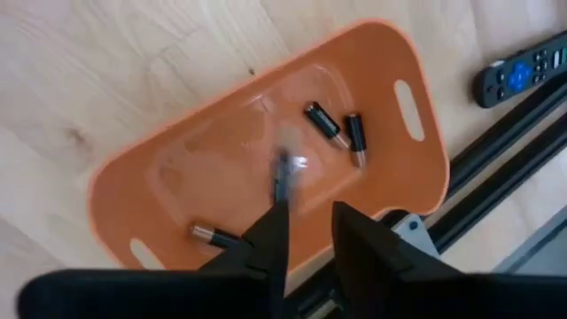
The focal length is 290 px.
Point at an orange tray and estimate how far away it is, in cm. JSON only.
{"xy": [190, 176], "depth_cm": 22.6}
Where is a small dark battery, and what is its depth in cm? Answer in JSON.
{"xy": [353, 119], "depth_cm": 24.3}
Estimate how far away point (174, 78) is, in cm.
20.9
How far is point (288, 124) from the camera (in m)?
0.238
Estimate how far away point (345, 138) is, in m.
0.250
